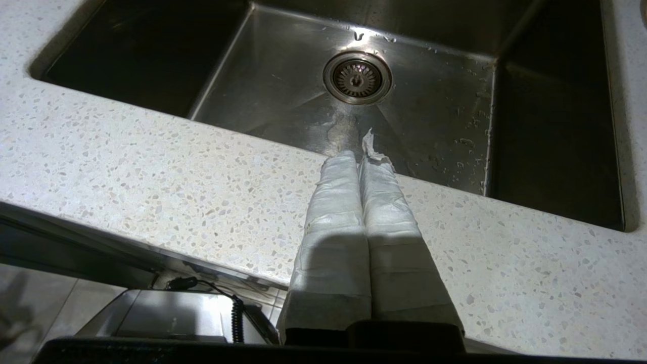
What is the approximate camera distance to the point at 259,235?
0.21 m

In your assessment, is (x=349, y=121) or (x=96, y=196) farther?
(x=349, y=121)

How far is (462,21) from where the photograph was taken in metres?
0.54

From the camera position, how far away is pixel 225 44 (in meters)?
0.59

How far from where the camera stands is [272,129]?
1.734 feet

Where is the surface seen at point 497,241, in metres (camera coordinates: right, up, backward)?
(0.115, -0.038, -0.214)

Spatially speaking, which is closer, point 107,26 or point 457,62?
point 107,26

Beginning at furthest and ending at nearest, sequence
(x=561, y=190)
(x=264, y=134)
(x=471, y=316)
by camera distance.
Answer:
1. (x=264, y=134)
2. (x=561, y=190)
3. (x=471, y=316)

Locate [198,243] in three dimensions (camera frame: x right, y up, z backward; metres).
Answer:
(-0.080, -0.038, -0.207)

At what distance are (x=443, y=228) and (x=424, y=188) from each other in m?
0.03

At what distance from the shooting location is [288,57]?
0.59 meters

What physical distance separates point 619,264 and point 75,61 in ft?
1.61

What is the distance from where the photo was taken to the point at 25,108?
0.25 meters

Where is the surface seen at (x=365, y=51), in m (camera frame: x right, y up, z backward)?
(0.077, 0.246, -0.604)

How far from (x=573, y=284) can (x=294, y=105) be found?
1.473 ft

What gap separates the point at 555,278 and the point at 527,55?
0.41 m

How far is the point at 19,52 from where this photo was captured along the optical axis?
0.908ft

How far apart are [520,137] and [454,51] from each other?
0.783 ft

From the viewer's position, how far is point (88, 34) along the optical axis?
1.100ft

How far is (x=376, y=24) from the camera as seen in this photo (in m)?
0.60

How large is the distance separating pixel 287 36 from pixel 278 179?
0.48 meters

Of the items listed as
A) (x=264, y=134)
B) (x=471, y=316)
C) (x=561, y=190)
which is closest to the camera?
(x=471, y=316)
